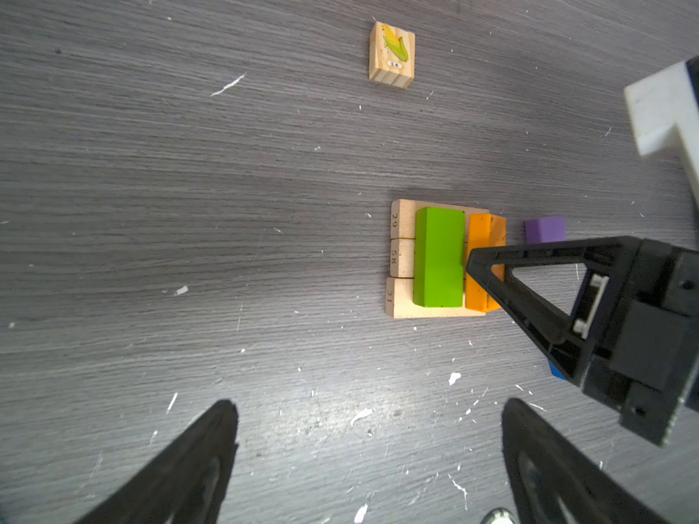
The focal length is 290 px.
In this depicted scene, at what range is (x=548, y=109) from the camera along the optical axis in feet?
0.824

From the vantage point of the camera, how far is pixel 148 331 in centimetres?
16.7

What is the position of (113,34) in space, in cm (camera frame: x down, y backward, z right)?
(-11.5, -16.1, -12.7)

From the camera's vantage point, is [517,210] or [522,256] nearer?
[522,256]

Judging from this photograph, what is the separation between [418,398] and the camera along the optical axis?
0.213 meters

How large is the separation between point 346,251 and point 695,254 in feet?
0.520

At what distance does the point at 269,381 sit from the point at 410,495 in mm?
128

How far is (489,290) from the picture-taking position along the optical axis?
166 millimetres

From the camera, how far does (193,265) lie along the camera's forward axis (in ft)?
0.566

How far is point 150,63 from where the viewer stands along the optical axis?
0.166 m

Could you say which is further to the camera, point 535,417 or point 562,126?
point 562,126

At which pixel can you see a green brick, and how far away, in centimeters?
(439, 256), 18.6 centimeters

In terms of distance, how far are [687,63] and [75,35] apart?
287 millimetres

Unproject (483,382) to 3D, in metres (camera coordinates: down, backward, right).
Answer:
(0.088, -0.229, 0.106)

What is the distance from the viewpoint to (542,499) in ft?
0.226

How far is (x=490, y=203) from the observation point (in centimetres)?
23.2

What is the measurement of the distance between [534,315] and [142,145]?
22.3cm

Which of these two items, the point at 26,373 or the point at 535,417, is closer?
the point at 535,417
